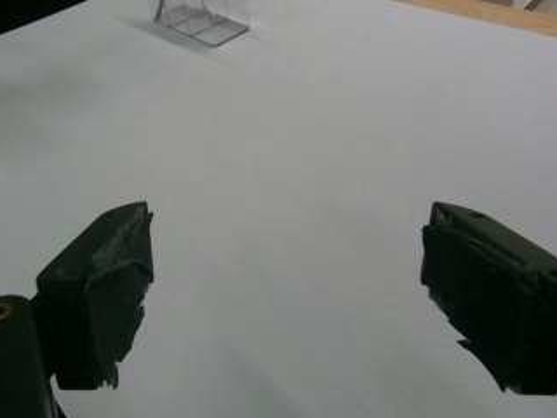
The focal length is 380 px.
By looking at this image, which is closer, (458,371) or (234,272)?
(458,371)

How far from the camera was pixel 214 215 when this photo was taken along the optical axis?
0.255 meters

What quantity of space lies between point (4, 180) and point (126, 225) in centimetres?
27.7

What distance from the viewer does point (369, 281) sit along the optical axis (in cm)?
21.8

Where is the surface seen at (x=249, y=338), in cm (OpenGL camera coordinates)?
(-1.5, -6.8, -19.8)

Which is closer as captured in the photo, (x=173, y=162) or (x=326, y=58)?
(x=173, y=162)

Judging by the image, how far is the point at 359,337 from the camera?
19.7 cm

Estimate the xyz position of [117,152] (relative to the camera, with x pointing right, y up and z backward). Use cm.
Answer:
(-13.3, 4.7, -30.3)

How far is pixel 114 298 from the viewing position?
0.074 m

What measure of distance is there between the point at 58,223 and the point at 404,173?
9.70 inches

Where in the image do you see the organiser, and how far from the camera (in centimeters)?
(201, 21), 43.7 centimeters

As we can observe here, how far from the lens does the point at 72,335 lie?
0.219 feet

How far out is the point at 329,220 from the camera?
24.8 cm

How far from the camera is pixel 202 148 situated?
0.985 ft

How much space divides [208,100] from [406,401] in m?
0.280

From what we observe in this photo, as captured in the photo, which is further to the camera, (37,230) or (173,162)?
(173,162)

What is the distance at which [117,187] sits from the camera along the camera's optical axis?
27.7 centimetres

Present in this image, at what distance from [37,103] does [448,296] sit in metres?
0.404
